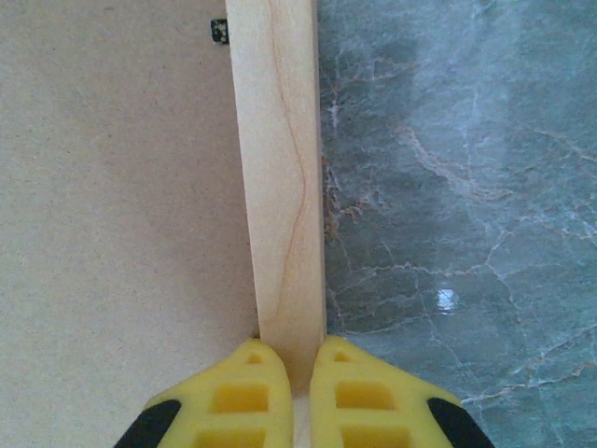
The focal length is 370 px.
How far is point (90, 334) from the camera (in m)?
0.112
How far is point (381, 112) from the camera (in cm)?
8.0
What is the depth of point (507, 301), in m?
0.093
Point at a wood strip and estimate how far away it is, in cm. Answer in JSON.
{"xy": [272, 32], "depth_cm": 6.8}
